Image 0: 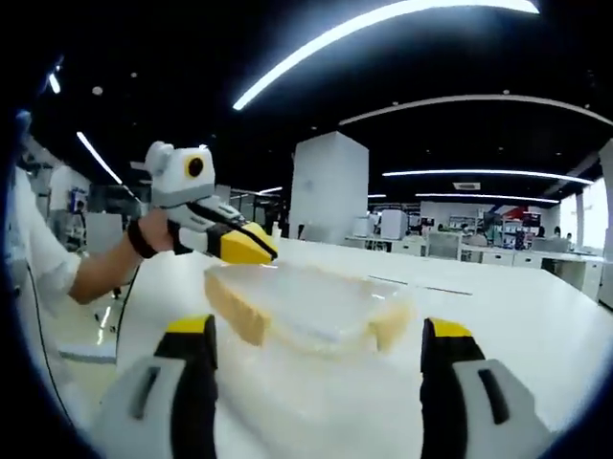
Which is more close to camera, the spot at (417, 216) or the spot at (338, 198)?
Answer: the spot at (338, 198)
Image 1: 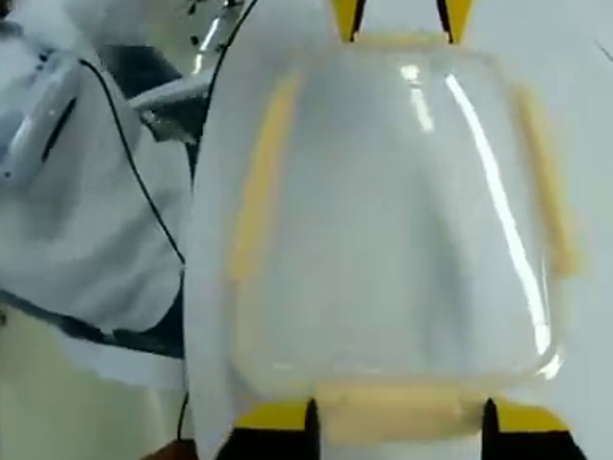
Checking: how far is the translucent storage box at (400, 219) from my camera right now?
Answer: 0.7 ft
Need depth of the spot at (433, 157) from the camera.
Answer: 0.8 ft
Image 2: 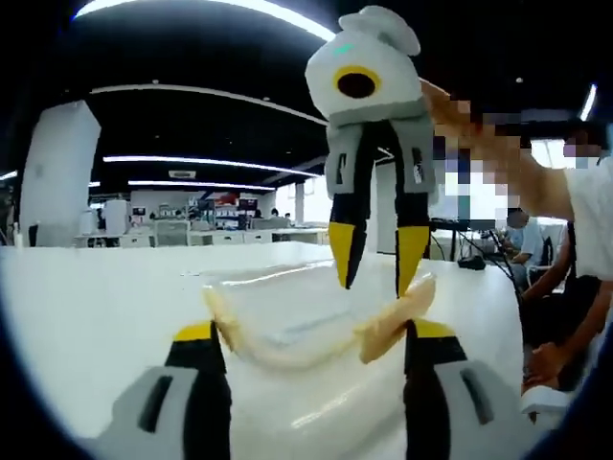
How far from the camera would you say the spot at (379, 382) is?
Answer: 0.4 ft
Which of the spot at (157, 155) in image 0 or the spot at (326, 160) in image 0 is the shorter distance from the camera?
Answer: the spot at (157, 155) in image 0
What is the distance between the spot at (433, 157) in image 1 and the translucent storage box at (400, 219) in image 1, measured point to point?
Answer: 0.2 ft
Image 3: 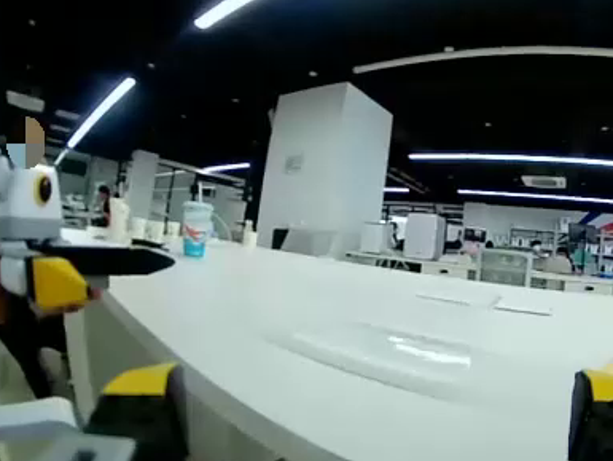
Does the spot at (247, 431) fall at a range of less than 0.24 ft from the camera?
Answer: no
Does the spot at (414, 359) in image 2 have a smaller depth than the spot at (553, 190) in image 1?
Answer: yes
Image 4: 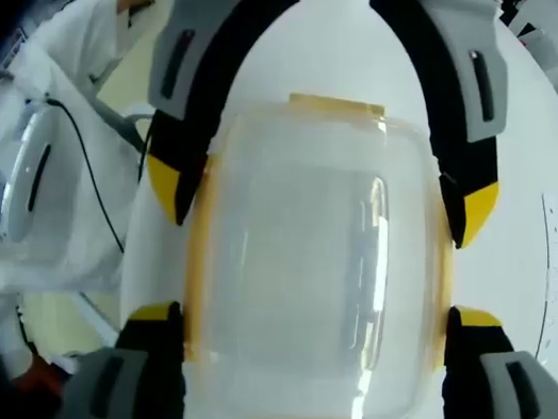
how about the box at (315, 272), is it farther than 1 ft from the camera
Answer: no
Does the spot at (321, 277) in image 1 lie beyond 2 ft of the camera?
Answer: no
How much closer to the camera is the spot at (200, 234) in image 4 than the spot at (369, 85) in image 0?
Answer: 6.7 ft
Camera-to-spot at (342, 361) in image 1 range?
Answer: 0.6 ft
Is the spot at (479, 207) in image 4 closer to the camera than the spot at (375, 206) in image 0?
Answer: yes
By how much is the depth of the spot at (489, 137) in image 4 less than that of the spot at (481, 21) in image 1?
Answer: 1.0 ft
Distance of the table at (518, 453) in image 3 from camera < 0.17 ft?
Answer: no
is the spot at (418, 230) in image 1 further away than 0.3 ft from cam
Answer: yes
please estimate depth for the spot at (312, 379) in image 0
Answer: 0.5 ft
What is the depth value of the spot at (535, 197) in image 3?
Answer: 14.6 ft
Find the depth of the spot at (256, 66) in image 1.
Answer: 1.2 ft
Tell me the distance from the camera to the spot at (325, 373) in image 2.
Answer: 0.5 ft
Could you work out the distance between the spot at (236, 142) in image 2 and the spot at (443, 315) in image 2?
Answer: 15.4 ft
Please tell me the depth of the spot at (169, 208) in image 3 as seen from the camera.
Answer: 18.4 ft
